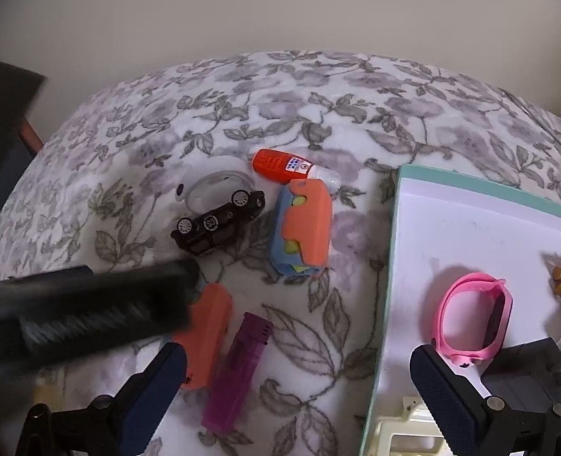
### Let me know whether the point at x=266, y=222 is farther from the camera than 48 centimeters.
Nope

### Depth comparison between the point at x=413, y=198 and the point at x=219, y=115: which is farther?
point at x=219, y=115

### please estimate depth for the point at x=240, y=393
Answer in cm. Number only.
13.8

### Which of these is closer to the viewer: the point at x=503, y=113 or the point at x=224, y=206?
point at x=224, y=206

